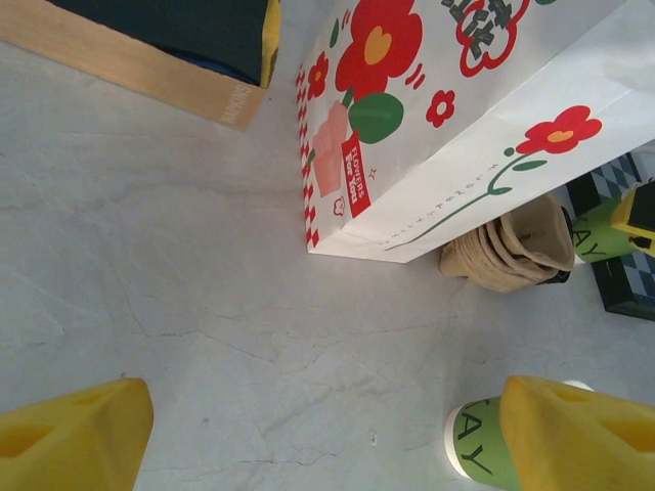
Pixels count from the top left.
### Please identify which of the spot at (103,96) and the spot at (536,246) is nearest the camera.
the spot at (103,96)

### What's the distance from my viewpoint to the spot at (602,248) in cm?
around 53.6 cm

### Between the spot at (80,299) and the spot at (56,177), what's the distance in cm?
around 8.9 cm

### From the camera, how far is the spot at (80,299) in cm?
around 25.5 cm

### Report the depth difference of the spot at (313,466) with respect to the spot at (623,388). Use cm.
around -23.5 cm

